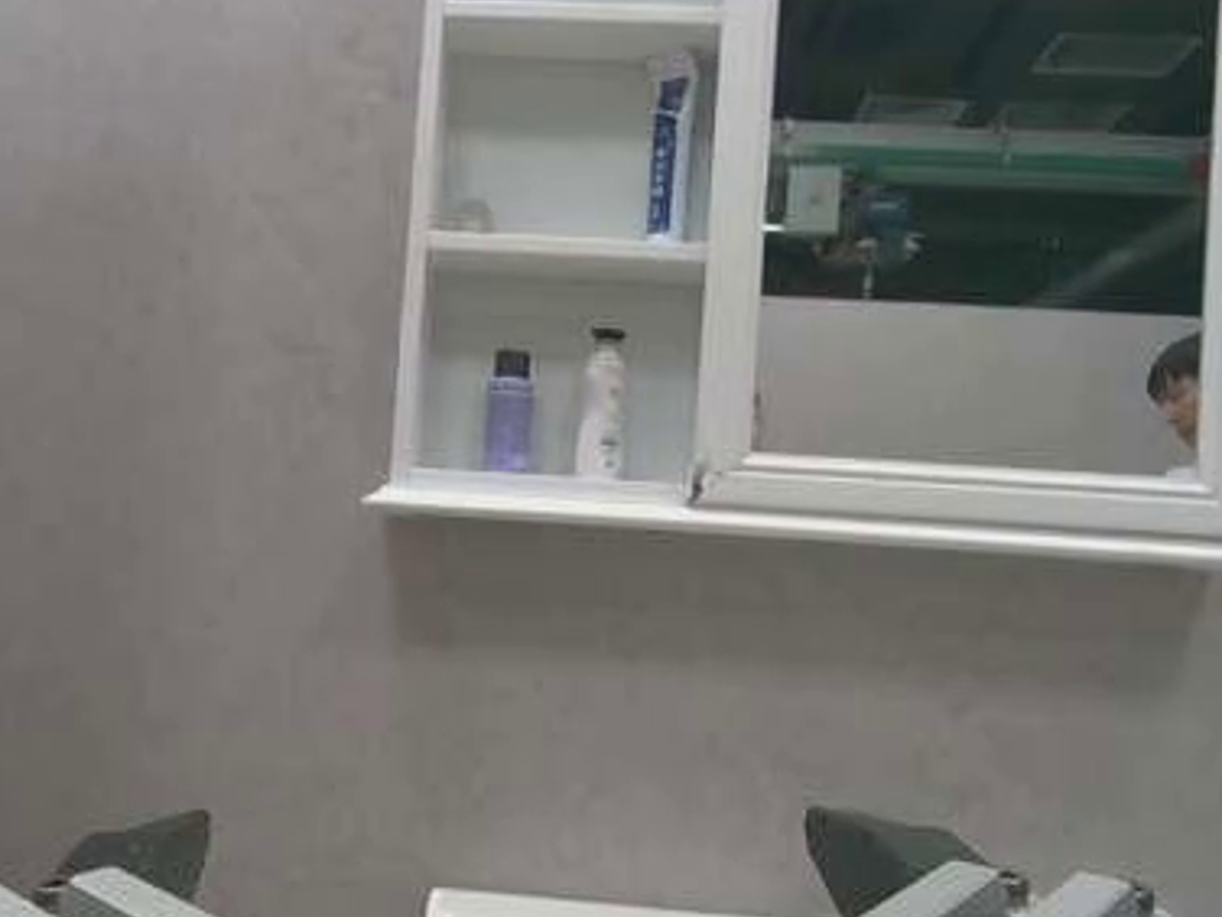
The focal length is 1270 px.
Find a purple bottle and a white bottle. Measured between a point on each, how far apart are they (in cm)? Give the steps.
Purple bottle: pixel (508, 424), depth ≈ 119.2 cm
White bottle: pixel (602, 434), depth ≈ 118.7 cm
Difference in the image plane ≈ 8.8 cm
Depth difference = 119.2 - 118.7 = 0.5 cm
Distance = √(difference in the image plane² + depth difference²) = √(8.8² + 0.5²) = 8.8 cm
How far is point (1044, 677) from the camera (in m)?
1.190
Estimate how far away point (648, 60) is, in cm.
121.6
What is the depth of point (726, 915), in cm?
122.0
